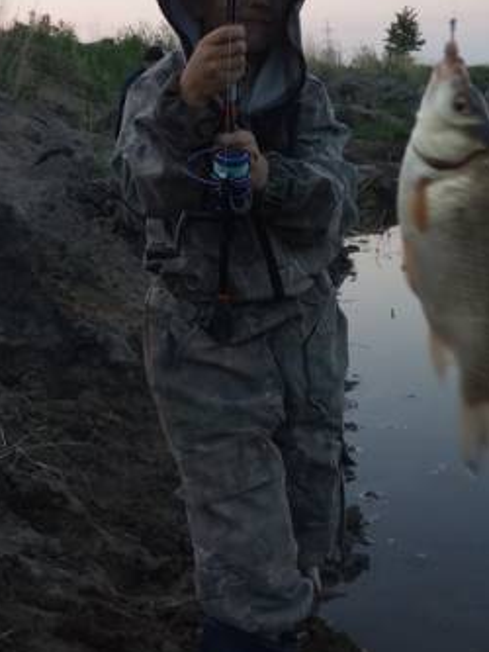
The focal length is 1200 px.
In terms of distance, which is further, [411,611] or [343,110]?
[343,110]

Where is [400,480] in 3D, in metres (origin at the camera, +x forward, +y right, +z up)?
(6.77, 0.87, -0.85)

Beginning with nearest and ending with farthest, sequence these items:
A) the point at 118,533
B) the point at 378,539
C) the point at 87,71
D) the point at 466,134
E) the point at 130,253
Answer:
the point at 466,134
the point at 118,533
the point at 378,539
the point at 130,253
the point at 87,71

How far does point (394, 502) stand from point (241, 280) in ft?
11.1

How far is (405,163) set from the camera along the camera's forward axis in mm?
2514

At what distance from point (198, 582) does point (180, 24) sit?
1.64 meters

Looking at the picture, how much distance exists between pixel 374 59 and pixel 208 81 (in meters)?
21.8

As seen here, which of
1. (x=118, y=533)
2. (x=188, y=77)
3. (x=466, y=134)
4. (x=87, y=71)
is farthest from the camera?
(x=87, y=71)

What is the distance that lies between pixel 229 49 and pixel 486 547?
11.8 ft

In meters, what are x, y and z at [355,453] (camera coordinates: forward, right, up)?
(7.17, 0.65, -0.74)

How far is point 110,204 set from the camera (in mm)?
9640

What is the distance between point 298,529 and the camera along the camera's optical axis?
3623 millimetres

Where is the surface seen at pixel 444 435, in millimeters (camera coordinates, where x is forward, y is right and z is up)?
(7558, 1249, -676)

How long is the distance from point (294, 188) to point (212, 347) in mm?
497

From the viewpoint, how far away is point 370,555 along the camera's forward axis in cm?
581

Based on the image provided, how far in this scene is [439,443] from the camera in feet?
24.3

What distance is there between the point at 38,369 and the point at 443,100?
13.7 feet

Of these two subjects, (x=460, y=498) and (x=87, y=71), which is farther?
(x=87, y=71)

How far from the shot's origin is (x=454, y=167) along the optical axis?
246 centimetres

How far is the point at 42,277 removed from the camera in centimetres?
701

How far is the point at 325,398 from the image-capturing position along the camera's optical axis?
11.5 ft

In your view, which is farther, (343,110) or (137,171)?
(343,110)

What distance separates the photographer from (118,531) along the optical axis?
196 inches
